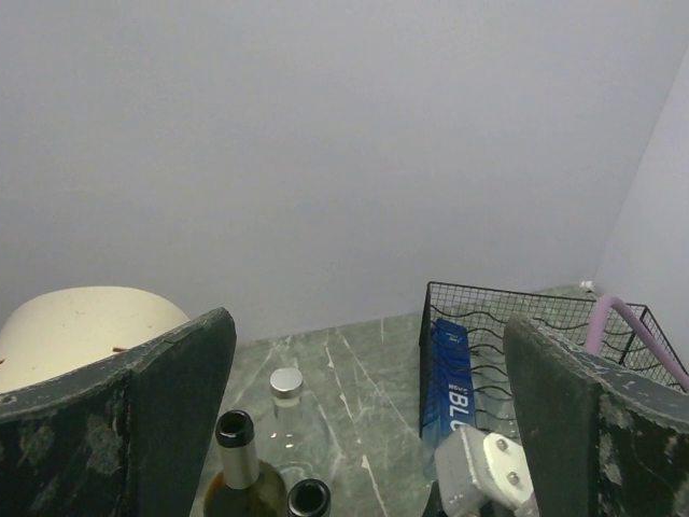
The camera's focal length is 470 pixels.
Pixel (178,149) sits six hundred forty-seven millimetres from the camera.
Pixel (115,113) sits six hundred five millimetres from the camera.
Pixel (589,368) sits ninety millimetres from the camera.
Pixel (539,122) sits seven hundred seventy-one millimetres from the camera.
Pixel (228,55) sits six hundred one millimetres from the camera.
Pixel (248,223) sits seven hundred thirty-one millimetres from the camera.
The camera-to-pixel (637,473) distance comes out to sixty-six millimetres.
